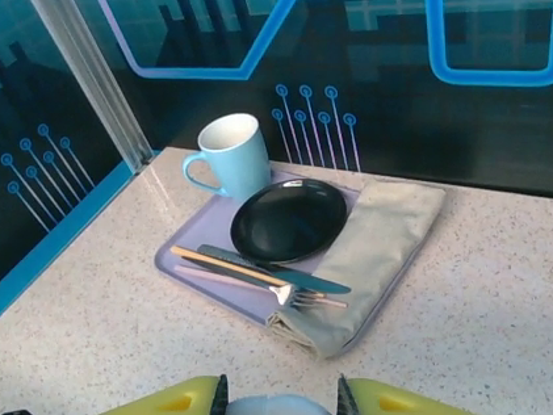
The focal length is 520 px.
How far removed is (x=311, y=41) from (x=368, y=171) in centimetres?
19.6

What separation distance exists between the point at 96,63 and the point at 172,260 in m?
0.370

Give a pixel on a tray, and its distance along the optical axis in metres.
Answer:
[208,230], 0.702 metres

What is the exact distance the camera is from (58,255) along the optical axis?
2.529ft

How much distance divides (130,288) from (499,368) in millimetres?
445

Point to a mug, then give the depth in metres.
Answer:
[225,152], 0.653 metres

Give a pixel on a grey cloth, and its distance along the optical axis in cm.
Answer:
[386,237], 57.4 cm

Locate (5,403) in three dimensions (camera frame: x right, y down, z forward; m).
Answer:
(-0.310, 0.225, 0.581)

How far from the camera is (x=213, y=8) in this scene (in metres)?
0.656

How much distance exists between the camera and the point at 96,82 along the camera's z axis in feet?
2.757

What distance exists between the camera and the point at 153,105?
33.71 inches

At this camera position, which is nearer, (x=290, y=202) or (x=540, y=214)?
(x=540, y=214)

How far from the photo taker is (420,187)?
599 mm

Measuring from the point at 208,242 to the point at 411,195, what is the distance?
0.269 meters

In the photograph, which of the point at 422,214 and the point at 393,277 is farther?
the point at 422,214

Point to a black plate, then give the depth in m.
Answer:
(290, 219), 0.658 m

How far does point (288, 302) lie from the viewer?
550mm

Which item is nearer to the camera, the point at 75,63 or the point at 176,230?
the point at 176,230

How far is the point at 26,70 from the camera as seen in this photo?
0.761m

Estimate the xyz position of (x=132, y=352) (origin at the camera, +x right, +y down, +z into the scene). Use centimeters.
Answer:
(-16.6, 16.7, 58.7)

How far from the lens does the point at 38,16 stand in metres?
0.761
